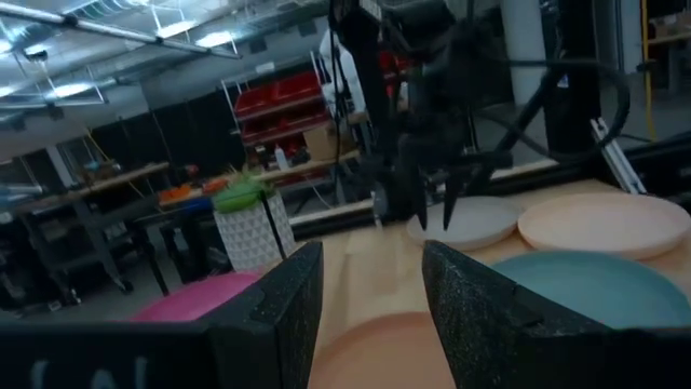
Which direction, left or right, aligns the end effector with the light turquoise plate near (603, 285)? right
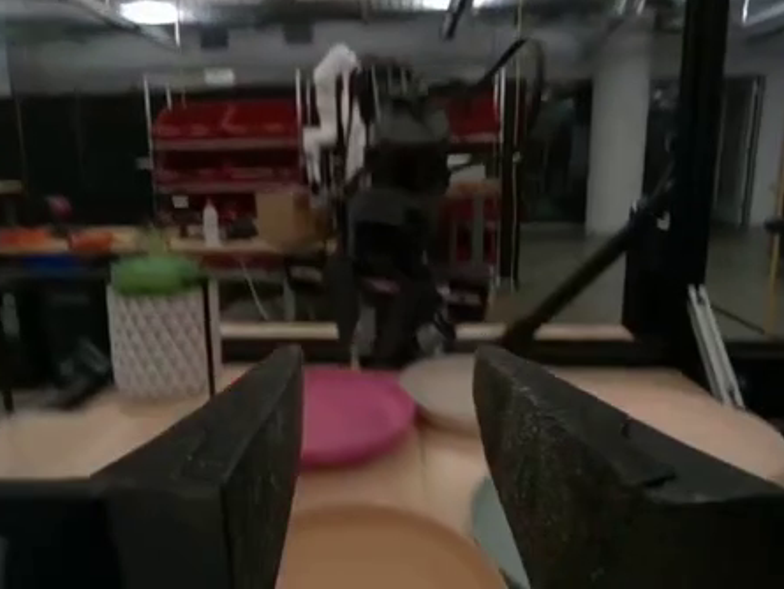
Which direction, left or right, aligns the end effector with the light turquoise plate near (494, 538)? right
